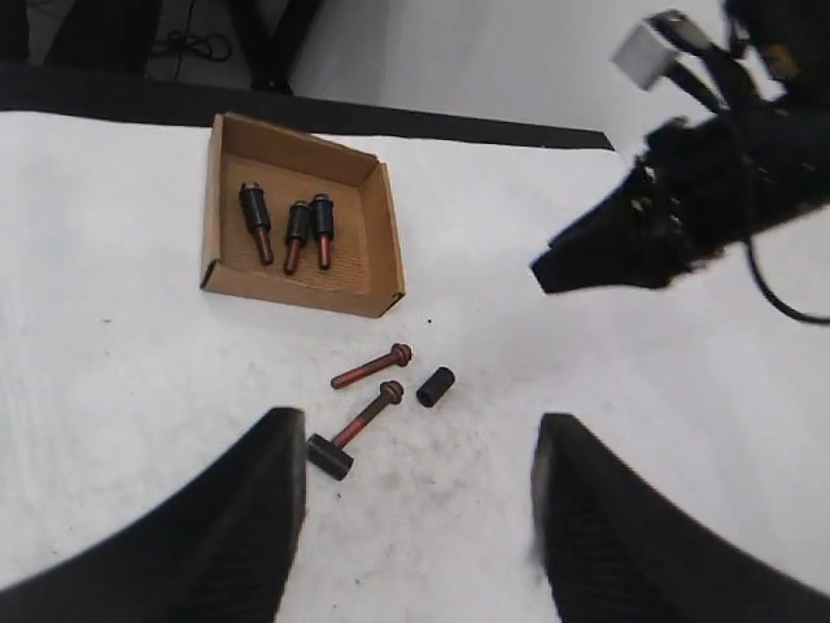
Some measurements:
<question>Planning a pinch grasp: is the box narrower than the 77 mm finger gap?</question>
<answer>No</answer>
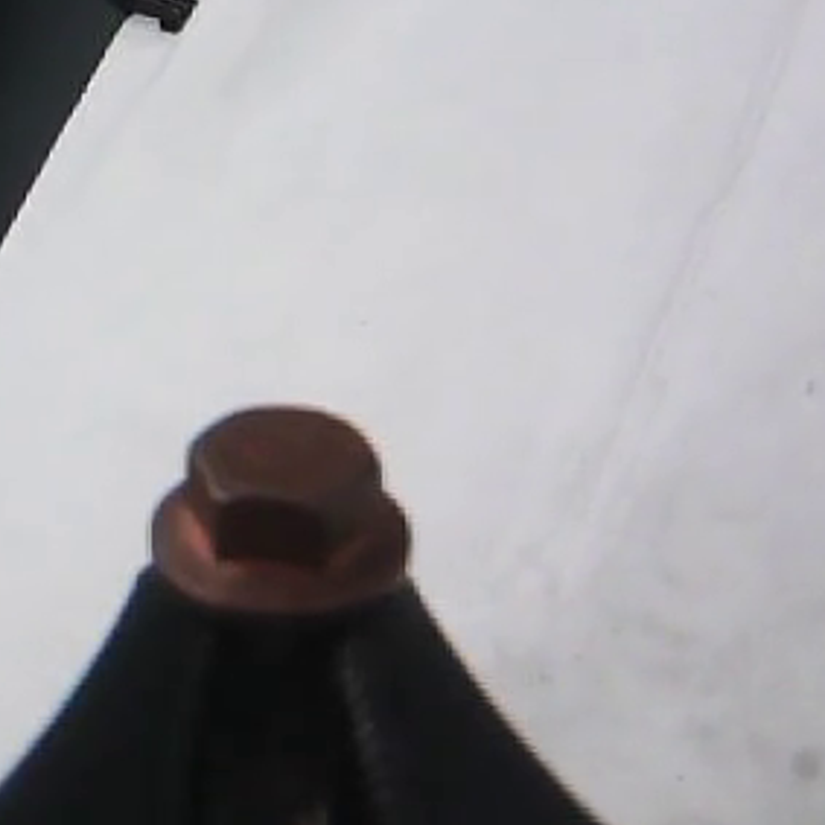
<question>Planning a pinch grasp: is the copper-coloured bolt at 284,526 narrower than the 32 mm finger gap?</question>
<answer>Yes</answer>
